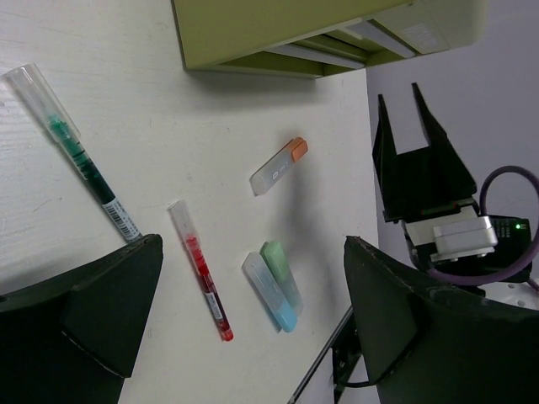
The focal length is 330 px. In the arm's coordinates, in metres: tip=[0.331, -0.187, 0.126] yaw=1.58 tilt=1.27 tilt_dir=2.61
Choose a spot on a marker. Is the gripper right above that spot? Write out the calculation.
Marker: at (27, 79)
Spot straight below the gripper: (103, 239)
Error right in the image ≈ -0.052 m
Error up in the image ≈ 0.081 m
Image right, in the arm's axes = (cos(yaw), sin(yaw)) = (cos(1.58), sin(1.58)) = (-0.009, 1.000)
Image up, in the arm's axes = (-sin(yaw), cos(yaw)) = (-1.000, -0.009)
Move = error right * image right + error up * image up = -0.052 * (-0.009, 1.000) + 0.081 * (-1.000, -0.009) = (-0.081, -0.053) m
New position = tip + move = (0.331, -0.187) + (-0.081, -0.053) = (0.250, -0.240) m
Distance to move = sqrt((-0.081)^2 + (-0.053)^2) = 0.097 m
Lined up (within 0.02 m)? 0.097 >= 0.02, so no
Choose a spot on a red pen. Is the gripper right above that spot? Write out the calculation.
Red pen: at (178, 210)
Spot straight below the gripper: (103, 239)
Error right in the image ≈ 0.059 m
Error up in the image ≈ 0.020 m
Image right, in the arm's axes = (cos(yaw), sin(yaw)) = (cos(1.58), sin(1.58)) = (-0.009, 1.000)
Image up, in the arm's axes = (-sin(yaw), cos(yaw)) = (-1.000, -0.009)
Move = error right * image right + error up * image up = 0.059 * (-0.009, 1.000) + 0.020 * (-1.000, -0.009) = (-0.021, 0.059) m
New position = tip + move = (0.331, -0.187) + (-0.021, 0.059) = (0.310, -0.128) m
Distance to move = sqrt((-0.021)^2 + 0.059^2) = 0.063 m
Lined up (within 0.02 m)? 0.063 >= 0.02, so no
